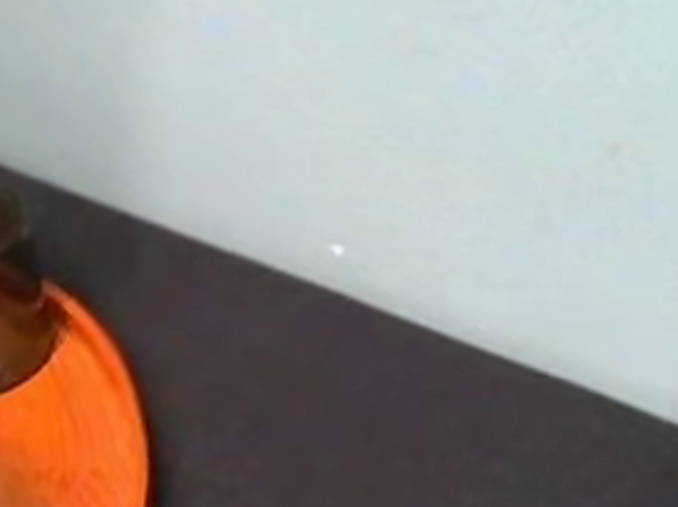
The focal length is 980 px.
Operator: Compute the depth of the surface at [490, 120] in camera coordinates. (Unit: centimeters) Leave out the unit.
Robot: 36.9
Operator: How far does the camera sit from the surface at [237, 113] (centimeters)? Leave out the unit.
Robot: 43.2
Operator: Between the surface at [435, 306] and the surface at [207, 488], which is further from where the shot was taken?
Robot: surface at [435, 306]
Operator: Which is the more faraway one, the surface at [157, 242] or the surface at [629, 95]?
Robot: surface at [157, 242]
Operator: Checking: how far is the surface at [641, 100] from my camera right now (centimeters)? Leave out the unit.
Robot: 33.8
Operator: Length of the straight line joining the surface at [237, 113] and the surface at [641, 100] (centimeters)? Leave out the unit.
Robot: 16.9
